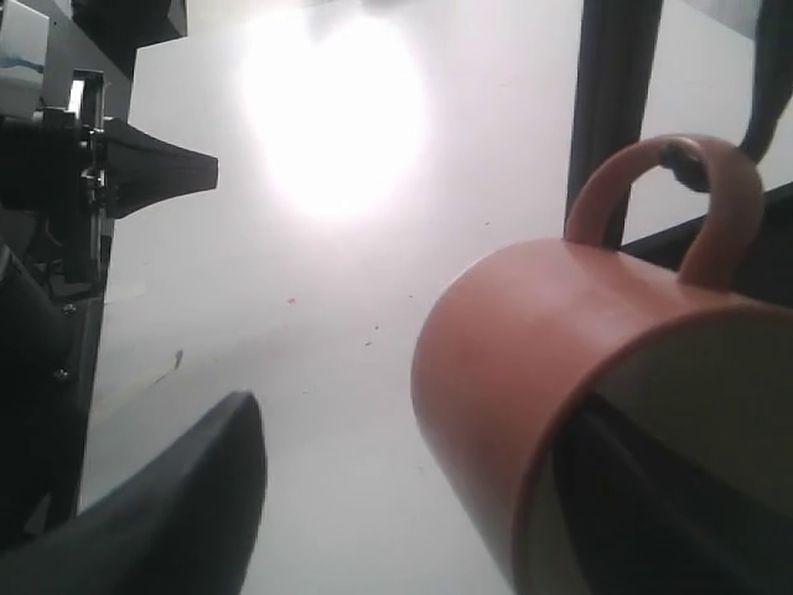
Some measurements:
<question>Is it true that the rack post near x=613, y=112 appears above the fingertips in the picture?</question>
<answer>yep</answer>
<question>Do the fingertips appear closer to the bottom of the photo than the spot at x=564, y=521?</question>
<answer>nope</answer>
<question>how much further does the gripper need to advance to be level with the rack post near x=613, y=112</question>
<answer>roughly 3.5 in</answer>
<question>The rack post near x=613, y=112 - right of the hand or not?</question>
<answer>yep</answer>
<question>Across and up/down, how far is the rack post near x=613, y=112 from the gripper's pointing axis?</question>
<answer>2.7 in right and 2.0 in up</answer>
